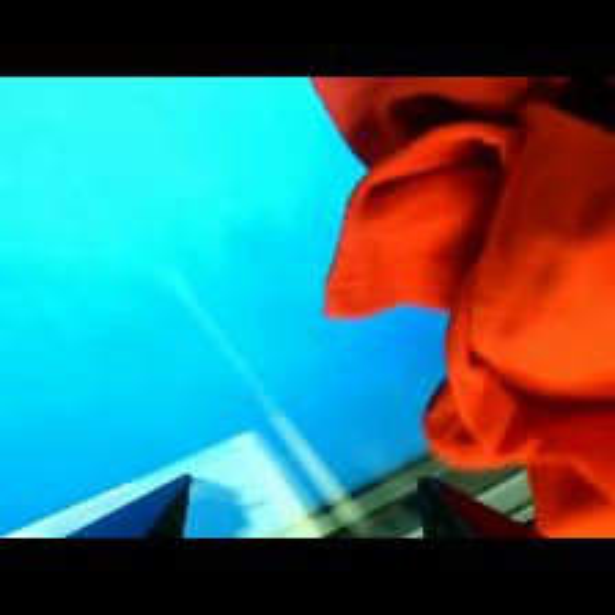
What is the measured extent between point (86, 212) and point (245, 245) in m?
0.06

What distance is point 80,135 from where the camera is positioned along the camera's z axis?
18.4 centimetres

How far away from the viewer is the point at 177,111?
19.3 centimetres

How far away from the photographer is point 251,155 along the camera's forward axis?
21.1 cm

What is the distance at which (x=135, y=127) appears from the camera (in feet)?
0.62

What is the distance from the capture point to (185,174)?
204 millimetres

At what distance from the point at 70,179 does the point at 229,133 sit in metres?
0.05

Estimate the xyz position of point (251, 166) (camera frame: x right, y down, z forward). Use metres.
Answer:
(-0.012, -0.049, 0.213)

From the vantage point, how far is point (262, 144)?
211 mm

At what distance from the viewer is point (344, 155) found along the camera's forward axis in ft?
0.74

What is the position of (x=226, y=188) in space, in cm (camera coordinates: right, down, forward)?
(-1.9, -4.2, 21.3)

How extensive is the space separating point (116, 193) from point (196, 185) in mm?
25

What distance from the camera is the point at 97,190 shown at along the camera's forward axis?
0.19m

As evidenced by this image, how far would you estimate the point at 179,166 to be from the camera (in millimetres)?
202

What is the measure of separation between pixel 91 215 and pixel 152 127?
32 millimetres

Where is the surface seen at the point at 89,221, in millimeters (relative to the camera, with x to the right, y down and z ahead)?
(-59, -29, 198)
